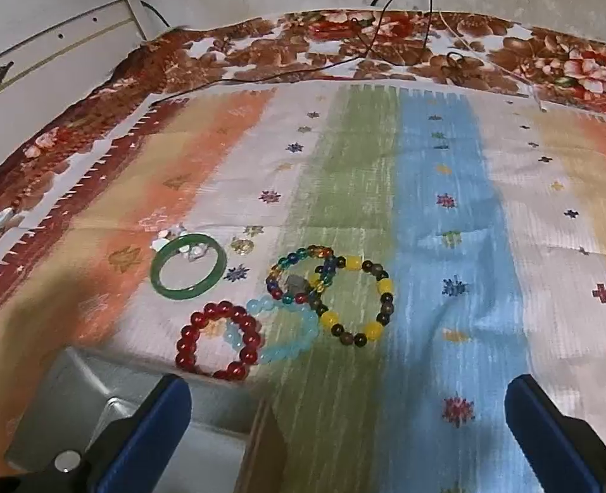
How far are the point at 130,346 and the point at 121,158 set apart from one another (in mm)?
391

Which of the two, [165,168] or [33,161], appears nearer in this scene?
[165,168]

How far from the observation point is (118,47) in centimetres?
100.6

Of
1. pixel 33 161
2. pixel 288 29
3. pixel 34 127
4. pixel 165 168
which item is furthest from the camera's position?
pixel 288 29

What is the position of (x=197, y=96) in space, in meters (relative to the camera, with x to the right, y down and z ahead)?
(-0.220, -0.305, 0.731)

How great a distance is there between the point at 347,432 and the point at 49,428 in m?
0.19

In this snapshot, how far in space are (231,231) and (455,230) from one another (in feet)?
0.71

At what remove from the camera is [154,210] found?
0.44 m

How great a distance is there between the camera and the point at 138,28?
106.7 cm

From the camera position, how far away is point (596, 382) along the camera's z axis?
206mm

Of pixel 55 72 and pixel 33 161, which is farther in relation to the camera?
pixel 55 72

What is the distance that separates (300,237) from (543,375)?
242 mm

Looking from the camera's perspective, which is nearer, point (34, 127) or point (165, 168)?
point (165, 168)

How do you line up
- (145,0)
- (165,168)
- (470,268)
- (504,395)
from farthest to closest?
(145,0) > (165,168) > (470,268) > (504,395)

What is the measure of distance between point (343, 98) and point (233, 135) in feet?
0.65

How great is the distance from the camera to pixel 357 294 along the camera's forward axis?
0.31 m

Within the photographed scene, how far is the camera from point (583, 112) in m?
0.56

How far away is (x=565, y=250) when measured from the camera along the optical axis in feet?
1.01

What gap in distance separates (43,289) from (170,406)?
36.1 cm

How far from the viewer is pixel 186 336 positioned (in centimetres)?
29.1

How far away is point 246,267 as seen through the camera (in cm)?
34.6

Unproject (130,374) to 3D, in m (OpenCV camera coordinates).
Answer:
(-0.104, 0.073, 0.206)

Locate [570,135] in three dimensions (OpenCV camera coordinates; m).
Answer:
(0.410, -0.183, 0.486)
